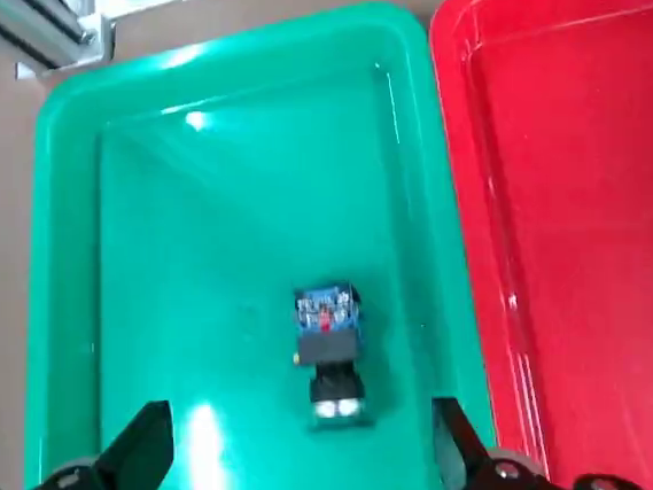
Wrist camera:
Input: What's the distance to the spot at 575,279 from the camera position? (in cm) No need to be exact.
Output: 24cm
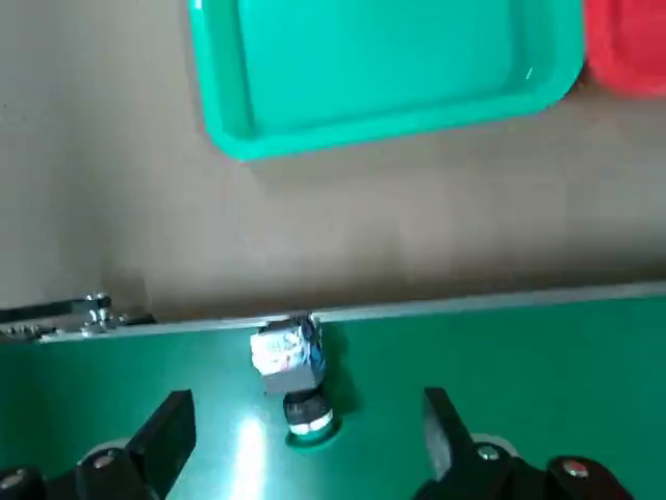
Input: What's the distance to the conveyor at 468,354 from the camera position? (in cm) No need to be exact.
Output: 24cm
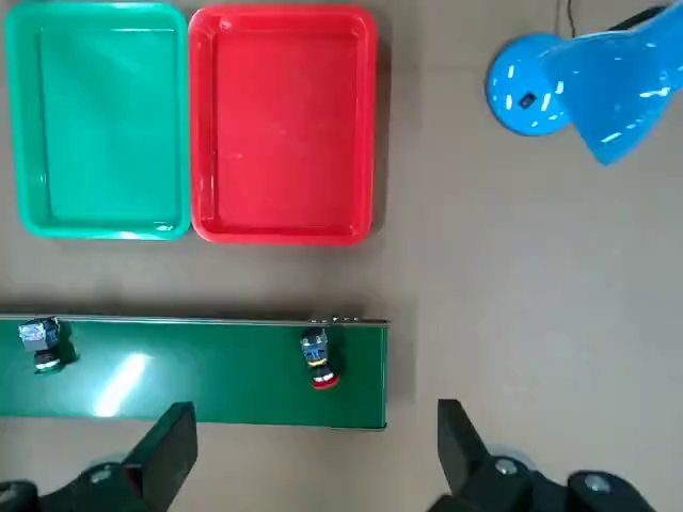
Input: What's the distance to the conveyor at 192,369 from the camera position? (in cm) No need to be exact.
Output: 59cm
